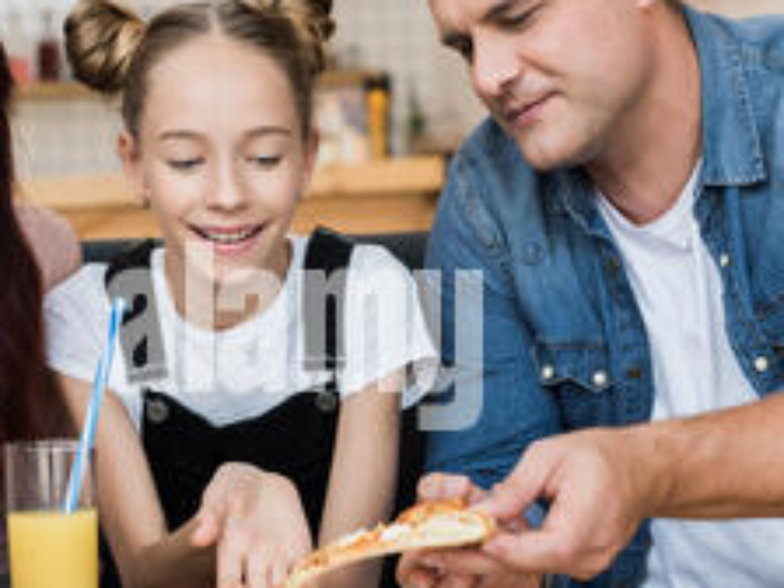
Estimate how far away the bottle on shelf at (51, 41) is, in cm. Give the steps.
Edge pixels: (50, 8), (50, 84)
True size ~ 28.8 cm
Size in pixels = 84 - 8 = 76 px
Focal length ~ 1680 px
Depth = focal length * true size / size in pixels = 1680 * 28.8 / 76 = 636.6 cm
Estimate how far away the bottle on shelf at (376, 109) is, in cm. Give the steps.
Edge pixels: (376, 72), (381, 159)
True size ~ 30.7 cm
Size in pixels = sqrt((381 - 376)**2 + (159 - 72)**2) = 87 px
Depth = focal length * true size / size in pixels = 1680 * 30.7 / 87 = 592.8 cm
